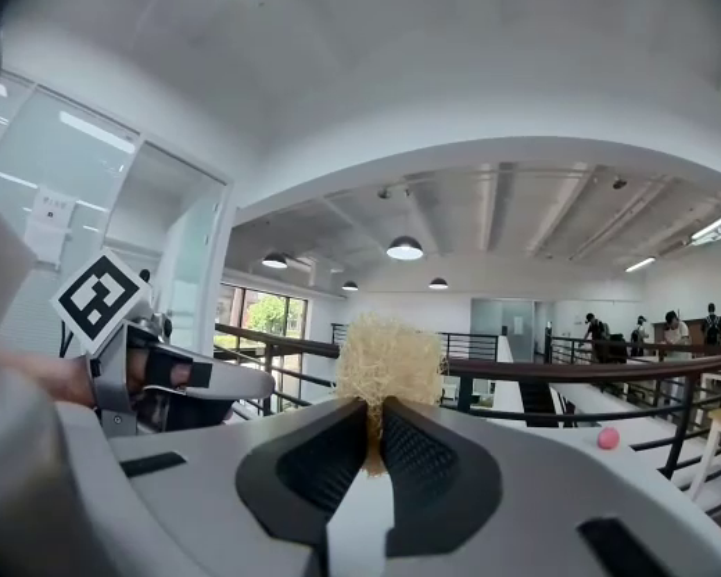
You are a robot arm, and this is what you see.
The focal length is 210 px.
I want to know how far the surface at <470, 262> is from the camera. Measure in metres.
5.83
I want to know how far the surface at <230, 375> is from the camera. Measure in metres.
0.15
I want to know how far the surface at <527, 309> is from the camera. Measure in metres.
5.12
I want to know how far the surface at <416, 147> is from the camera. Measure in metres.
1.09
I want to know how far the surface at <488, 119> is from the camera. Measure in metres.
0.90
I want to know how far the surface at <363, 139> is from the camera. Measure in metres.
1.32
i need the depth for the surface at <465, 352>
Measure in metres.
5.49
